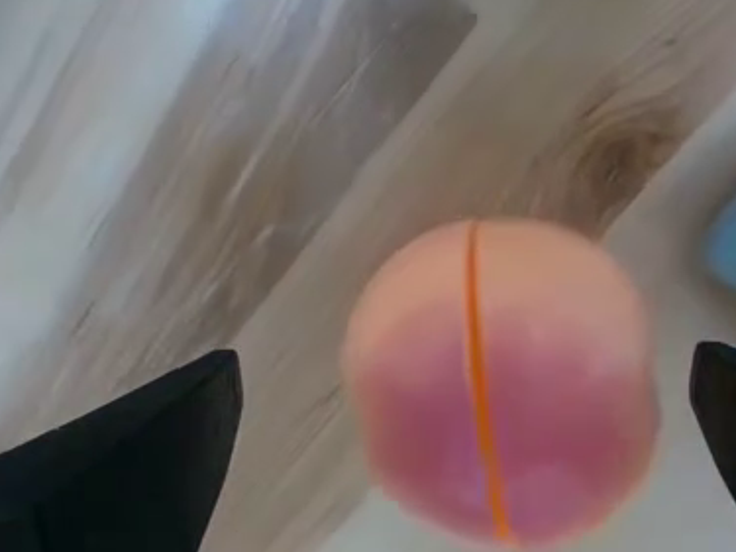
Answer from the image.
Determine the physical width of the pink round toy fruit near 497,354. The real-world width of the pink round toy fruit near 497,354 is close to 4.3 centimetres.
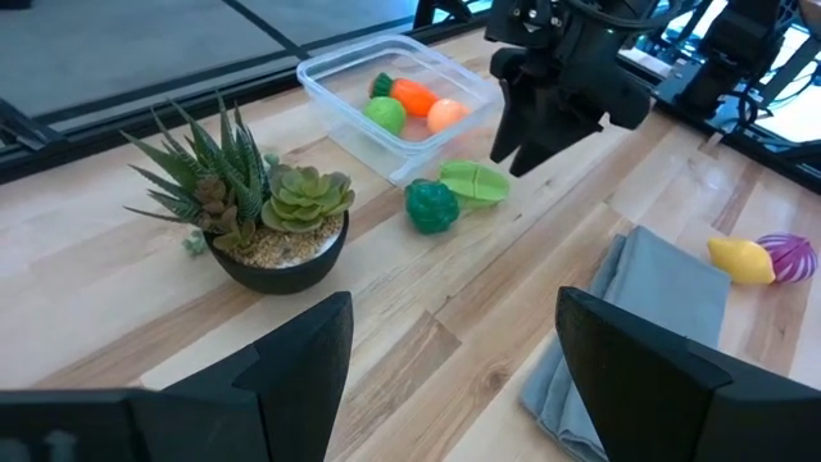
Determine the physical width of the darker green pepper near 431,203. The real-world width of the darker green pepper near 431,203 is close to 5.2 centimetres.
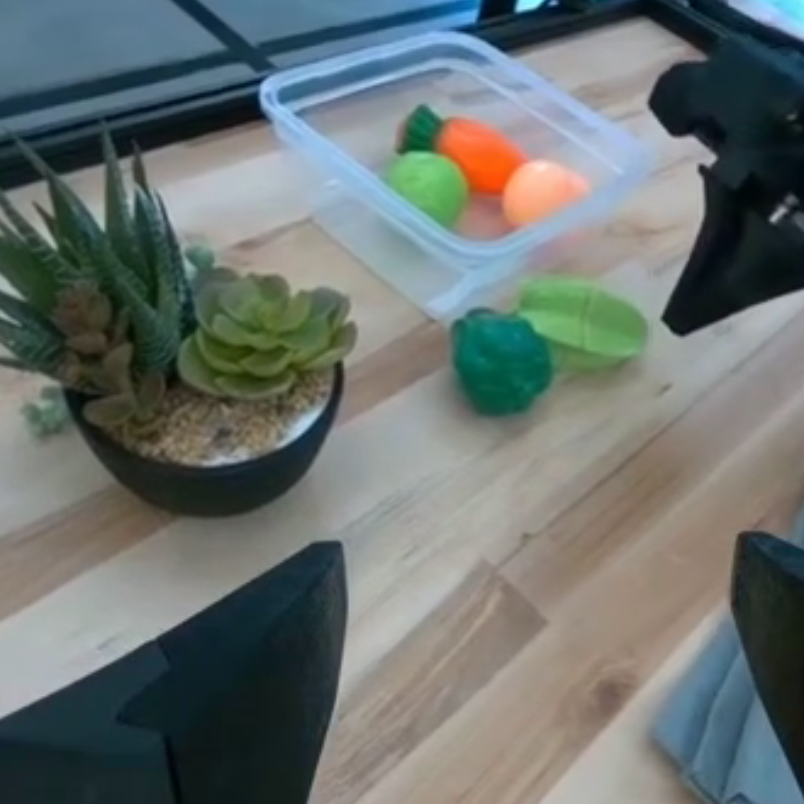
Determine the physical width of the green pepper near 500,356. The real-world width of the green pepper near 500,356 is close to 4.7 centimetres.
